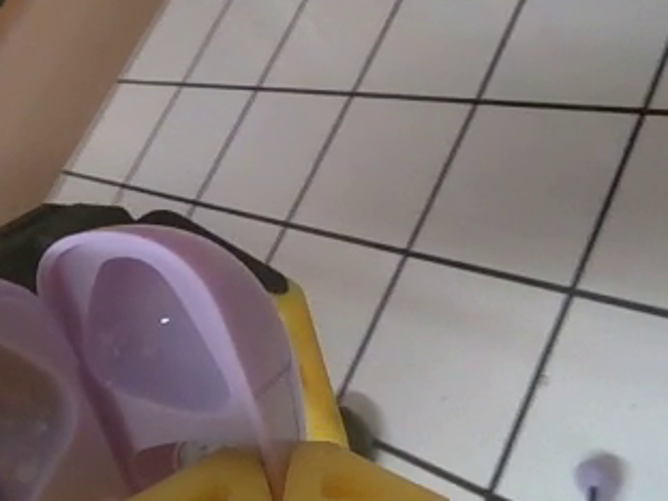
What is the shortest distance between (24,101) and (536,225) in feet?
1.766

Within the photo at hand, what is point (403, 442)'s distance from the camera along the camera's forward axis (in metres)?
0.422

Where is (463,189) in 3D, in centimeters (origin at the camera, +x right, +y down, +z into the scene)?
(7.0, -3.4, 47.2)

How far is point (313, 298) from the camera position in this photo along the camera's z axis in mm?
499

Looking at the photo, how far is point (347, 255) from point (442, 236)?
6.2 cm

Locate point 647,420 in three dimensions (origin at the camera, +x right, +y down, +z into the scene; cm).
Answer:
(12.6, 6.8, 36.0)

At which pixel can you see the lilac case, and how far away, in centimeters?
[37,392], 10.2 centimeters

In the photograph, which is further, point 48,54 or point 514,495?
point 48,54

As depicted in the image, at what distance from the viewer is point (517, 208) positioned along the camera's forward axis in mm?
447

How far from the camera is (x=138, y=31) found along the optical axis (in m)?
0.799

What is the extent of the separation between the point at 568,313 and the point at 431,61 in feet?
0.668

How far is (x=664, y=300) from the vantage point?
0.379m

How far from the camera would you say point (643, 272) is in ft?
1.282

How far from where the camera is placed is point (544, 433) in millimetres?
383

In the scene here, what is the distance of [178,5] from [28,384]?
0.728 meters

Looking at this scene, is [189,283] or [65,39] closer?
[189,283]

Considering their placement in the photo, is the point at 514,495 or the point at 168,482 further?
the point at 514,495

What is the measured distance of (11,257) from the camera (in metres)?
0.174
